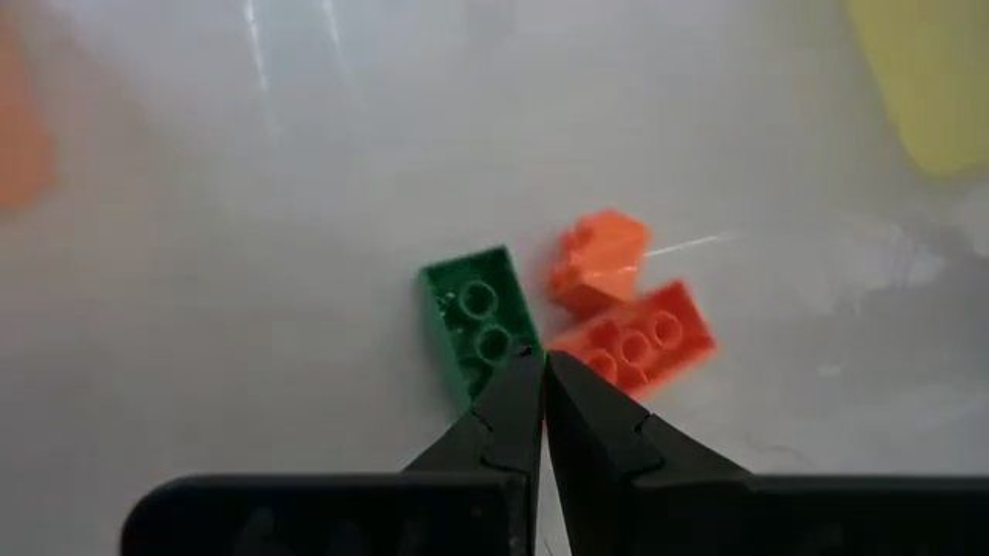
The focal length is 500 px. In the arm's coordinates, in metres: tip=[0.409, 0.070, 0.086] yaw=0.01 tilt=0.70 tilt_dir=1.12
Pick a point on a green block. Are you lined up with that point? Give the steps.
Green block: pixel (481, 315)
Spot straight below the gripper: (453, 389)
Offset right in the image ≈ 0.006 m
Offset up in the image ≈ 0.024 m
Image right, in the arm's axes = (cos(yaw), sin(yaw)) = (cos(0.01), sin(0.01)) = (1.000, 0.010)
Image up, in the arm's axes = (-sin(yaw), cos(yaw)) = (-0.010, 1.000)
Move = offset right × image right + offset up × image up = 0.006 × (1.000, 0.010) + 0.024 × (-0.010, 1.000) = (0.006, 0.024) m
Target = tip + move = (0.409, 0.070) + (0.006, 0.024) = (0.415, 0.094) m
Length of the move = √(0.006² + 0.024²) = 0.025 m
Lined up (within 0.02 m)? 0.025 ≥ 0.02, so no
